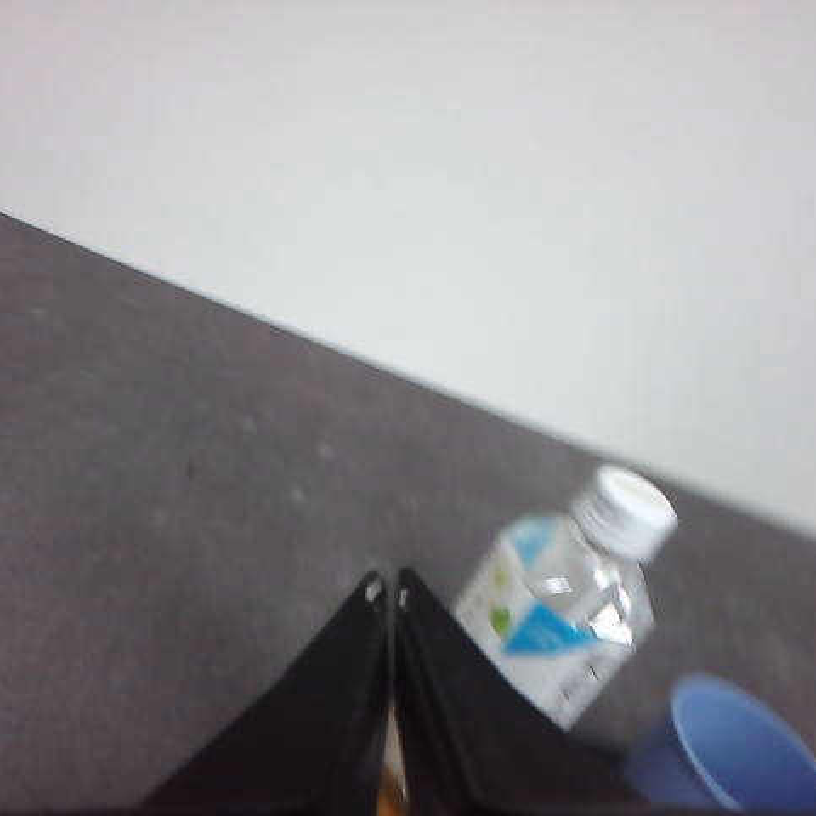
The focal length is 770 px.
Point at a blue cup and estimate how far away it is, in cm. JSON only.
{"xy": [728, 748], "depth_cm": 37.5}
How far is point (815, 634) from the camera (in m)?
0.700
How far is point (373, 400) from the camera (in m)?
0.700
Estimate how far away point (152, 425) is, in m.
0.529
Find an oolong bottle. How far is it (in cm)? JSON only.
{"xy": [566, 599], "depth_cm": 26.9}
